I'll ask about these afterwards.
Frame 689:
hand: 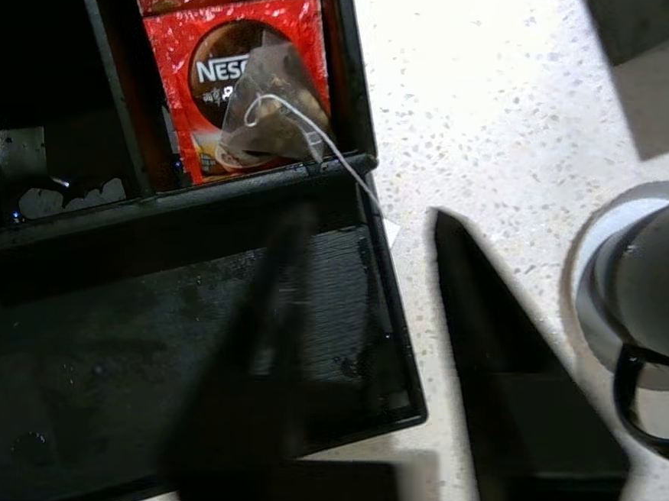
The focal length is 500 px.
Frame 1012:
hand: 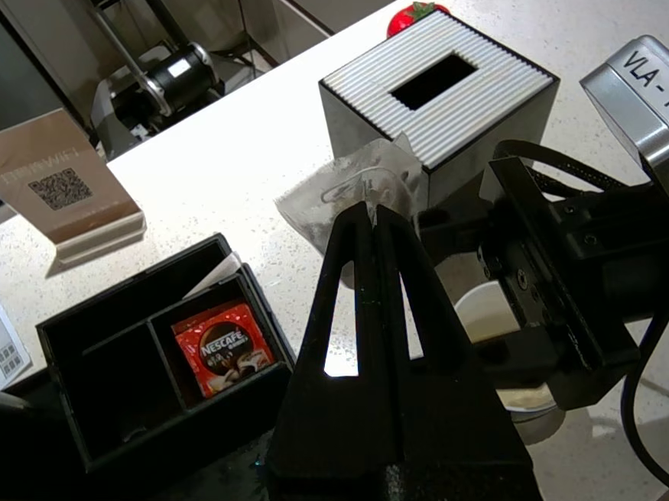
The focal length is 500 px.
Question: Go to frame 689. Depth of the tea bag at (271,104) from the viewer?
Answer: 18cm

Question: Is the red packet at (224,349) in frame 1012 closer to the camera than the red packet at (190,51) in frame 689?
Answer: no

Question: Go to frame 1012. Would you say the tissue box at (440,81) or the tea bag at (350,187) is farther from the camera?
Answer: the tissue box

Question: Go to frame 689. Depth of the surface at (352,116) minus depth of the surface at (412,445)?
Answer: -8cm

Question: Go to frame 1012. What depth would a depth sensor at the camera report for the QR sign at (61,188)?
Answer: 48cm

